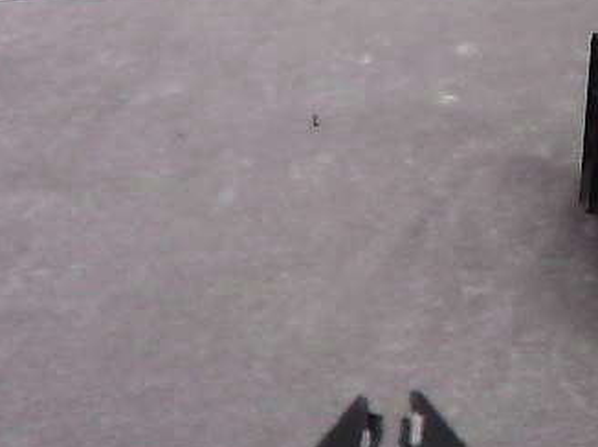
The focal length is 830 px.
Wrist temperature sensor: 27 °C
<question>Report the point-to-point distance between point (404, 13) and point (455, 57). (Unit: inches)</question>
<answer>3.7in.</answer>
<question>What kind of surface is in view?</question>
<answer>A plain, greyish flat surface</answer>
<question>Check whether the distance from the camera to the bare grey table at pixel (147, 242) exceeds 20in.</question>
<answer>No.</answer>
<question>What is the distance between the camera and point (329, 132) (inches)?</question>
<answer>18.1in.</answer>
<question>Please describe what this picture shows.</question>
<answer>A mostly empty greyish surface with a few pale marks and a small dark speck, with dark gripper tips at the bottom and part of a black object at the right edge.</answer>
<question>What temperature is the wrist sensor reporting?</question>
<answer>The wrist sensor is reporting 27 °C.</answer>
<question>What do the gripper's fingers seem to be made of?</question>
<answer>They look like dark plastic or rubber, but the picture is too blurry to be sure.</answer>
